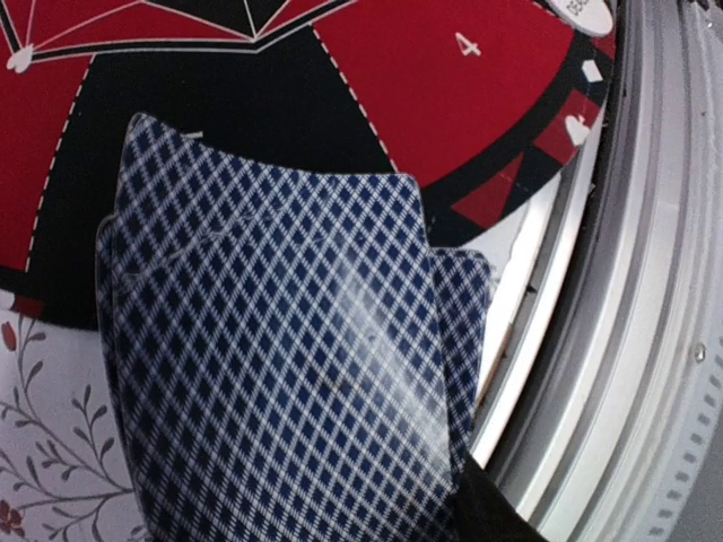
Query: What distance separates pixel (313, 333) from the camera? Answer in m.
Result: Roughly 0.064m.
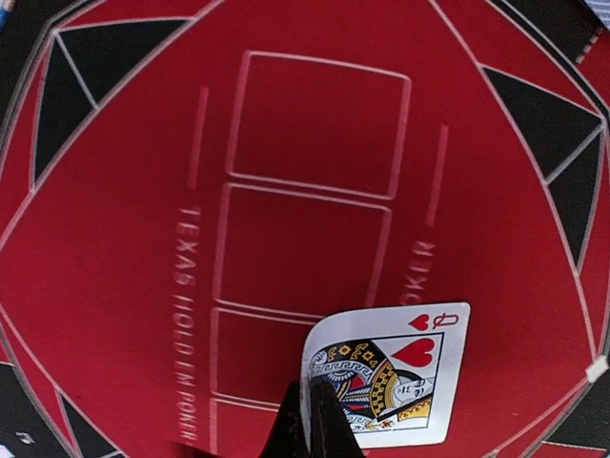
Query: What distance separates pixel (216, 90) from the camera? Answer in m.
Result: Roughly 0.082m.
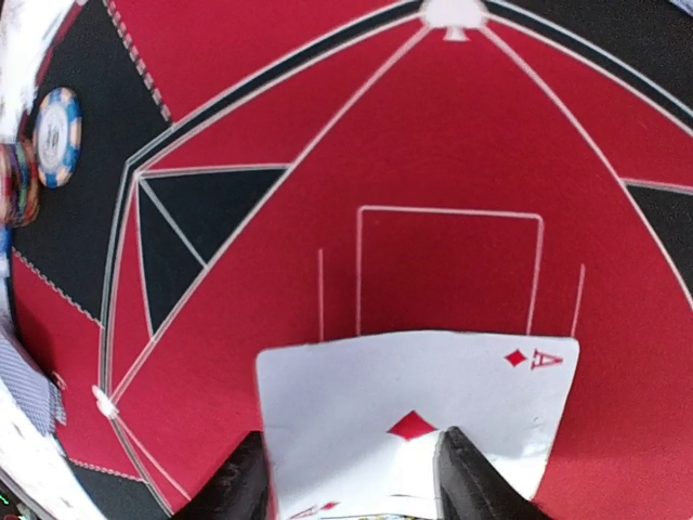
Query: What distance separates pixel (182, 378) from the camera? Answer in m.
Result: Roughly 0.120m.
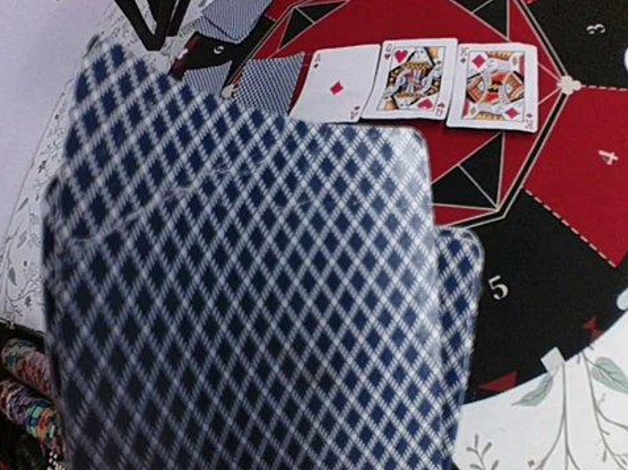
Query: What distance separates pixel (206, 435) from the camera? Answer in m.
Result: Roughly 0.053m.
